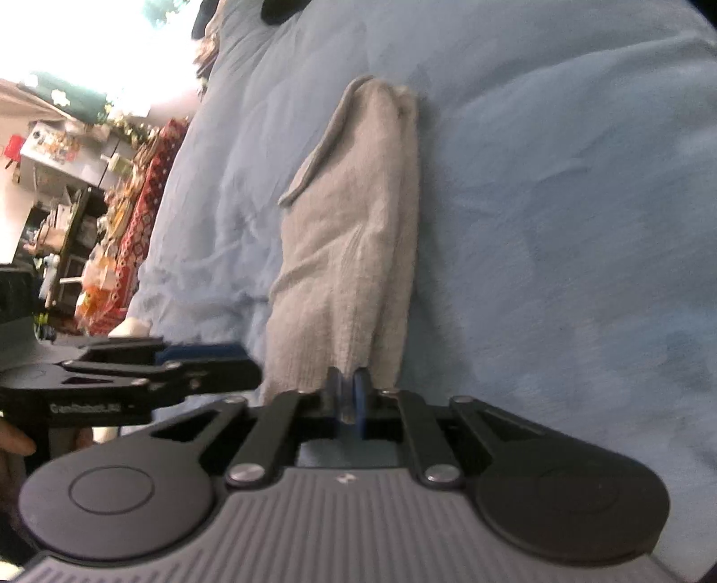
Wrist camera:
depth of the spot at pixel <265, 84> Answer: Somewhere near 47.8 cm.
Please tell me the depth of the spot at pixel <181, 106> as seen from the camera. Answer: The depth is 220.4 cm.
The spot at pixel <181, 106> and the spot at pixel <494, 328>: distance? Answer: My estimate is 307.1 cm.
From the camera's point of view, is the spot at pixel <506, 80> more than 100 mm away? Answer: Yep
